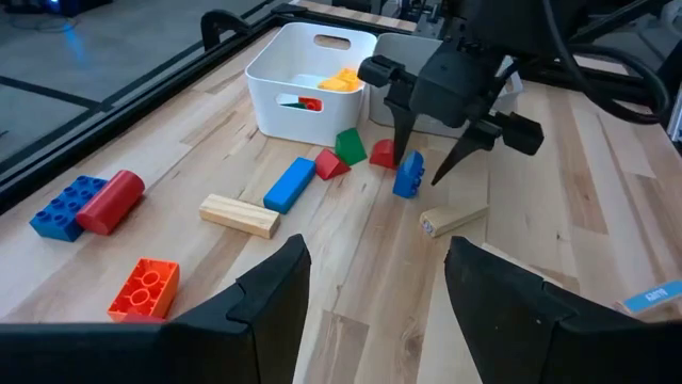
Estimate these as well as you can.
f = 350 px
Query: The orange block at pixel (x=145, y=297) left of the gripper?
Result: yes
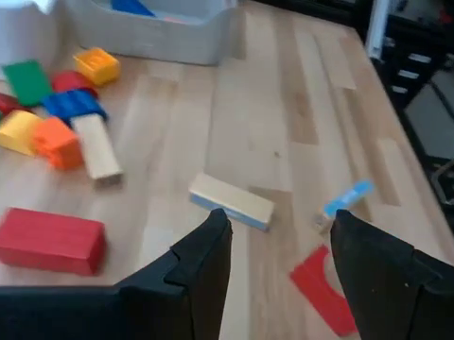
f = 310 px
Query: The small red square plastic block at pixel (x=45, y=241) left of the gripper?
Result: yes
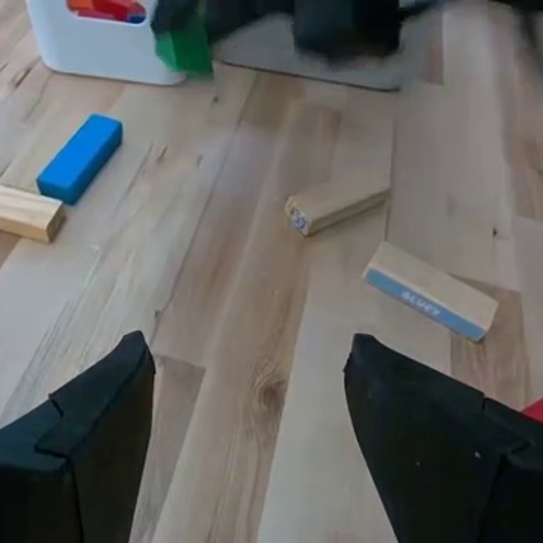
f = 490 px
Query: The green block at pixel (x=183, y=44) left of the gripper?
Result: yes
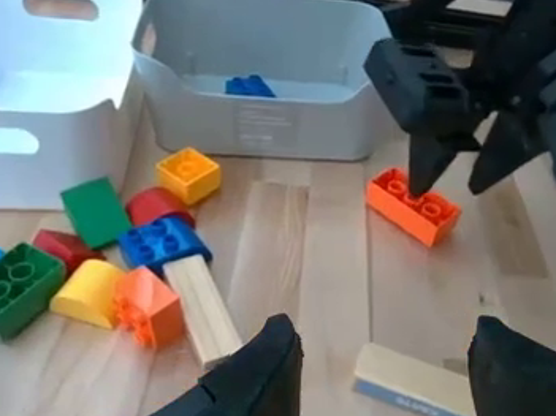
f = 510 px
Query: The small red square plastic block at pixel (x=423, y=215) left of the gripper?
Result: no
